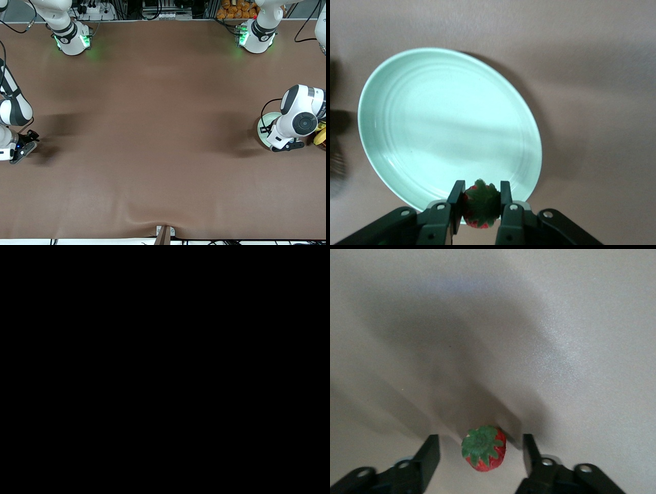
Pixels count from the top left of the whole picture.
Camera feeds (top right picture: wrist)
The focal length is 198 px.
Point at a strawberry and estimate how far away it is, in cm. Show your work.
Location: (481, 203)
Edges: (480, 227), (484, 181)
Size in the image = sqrt((484 - 480)^2 + (227 - 181)^2) = 46 px
True size ≈ 3.1 cm
Distance from the camera = focal length * true size / size in the image = 198 * 3.1 / 46 = 13.3 cm
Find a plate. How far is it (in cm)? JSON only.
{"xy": [396, 102], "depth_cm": 21.5}
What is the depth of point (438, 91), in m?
0.201
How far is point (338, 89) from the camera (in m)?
0.235
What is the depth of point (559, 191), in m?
0.219
